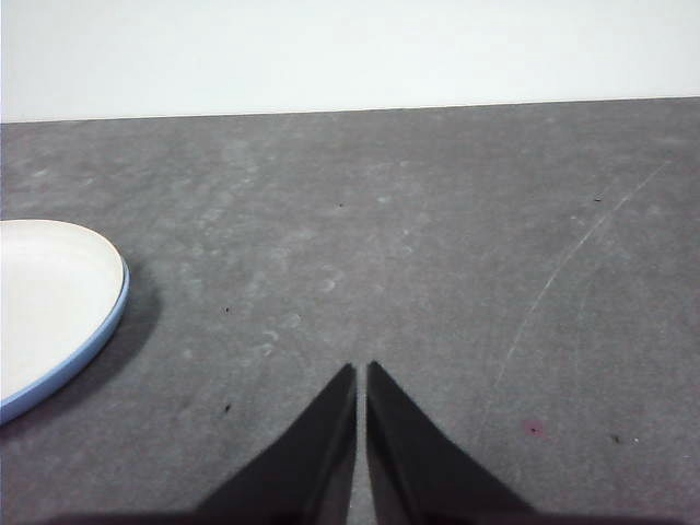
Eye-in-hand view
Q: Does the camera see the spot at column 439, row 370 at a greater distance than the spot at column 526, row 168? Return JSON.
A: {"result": false}
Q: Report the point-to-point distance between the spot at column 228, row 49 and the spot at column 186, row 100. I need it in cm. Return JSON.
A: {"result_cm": 10.0}
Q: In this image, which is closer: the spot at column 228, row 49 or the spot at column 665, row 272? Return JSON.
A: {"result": "spot at column 665, row 272"}
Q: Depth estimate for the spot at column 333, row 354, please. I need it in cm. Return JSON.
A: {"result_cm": 29.8}
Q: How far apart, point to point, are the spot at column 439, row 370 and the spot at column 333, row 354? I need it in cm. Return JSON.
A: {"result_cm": 6.4}
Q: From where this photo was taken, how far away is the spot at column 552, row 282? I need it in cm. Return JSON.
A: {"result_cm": 34.5}
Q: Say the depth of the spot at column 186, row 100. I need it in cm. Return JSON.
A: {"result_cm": 72.1}
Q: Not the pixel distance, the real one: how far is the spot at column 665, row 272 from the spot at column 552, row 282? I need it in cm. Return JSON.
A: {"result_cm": 7.9}
